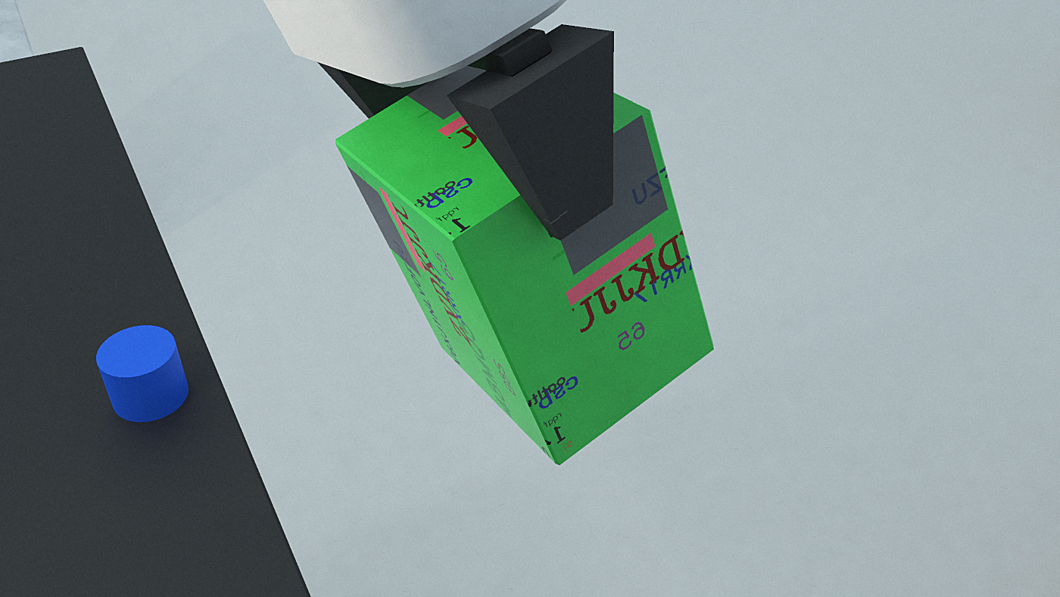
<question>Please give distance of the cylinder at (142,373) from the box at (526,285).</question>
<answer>42.6 centimeters.</answer>
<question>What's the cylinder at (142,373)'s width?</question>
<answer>4.7 centimeters.</answer>
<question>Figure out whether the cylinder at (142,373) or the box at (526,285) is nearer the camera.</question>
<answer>The box.</answer>
